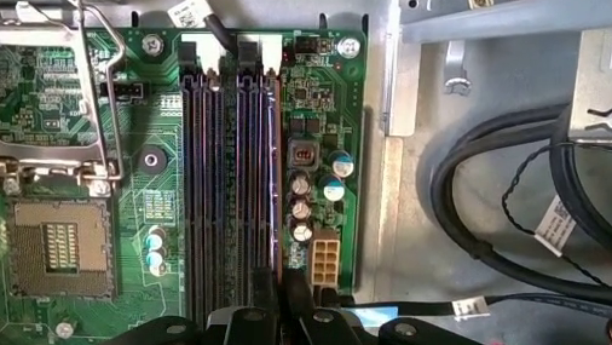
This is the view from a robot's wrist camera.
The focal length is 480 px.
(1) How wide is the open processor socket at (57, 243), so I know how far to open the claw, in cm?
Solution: 4.0 cm, roughly.
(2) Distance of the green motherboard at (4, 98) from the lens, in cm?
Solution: It's 18.0 cm away.
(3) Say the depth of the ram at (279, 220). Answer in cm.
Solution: Depth: 17.4 cm.
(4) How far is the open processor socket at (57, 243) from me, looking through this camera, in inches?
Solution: I'd say 7.5 in.
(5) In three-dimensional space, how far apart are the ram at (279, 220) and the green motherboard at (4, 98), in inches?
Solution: About 4.5 in apart.
